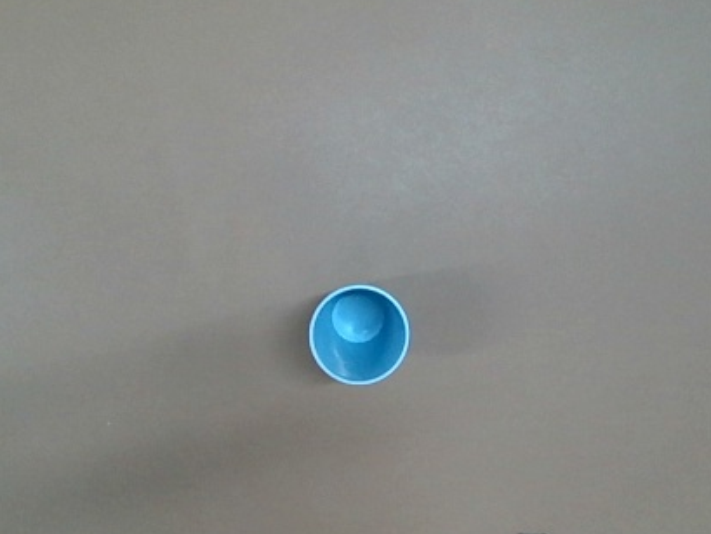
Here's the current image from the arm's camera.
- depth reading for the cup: 62.5 cm
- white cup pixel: no white cup in view
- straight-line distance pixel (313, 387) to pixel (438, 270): 16.0 cm
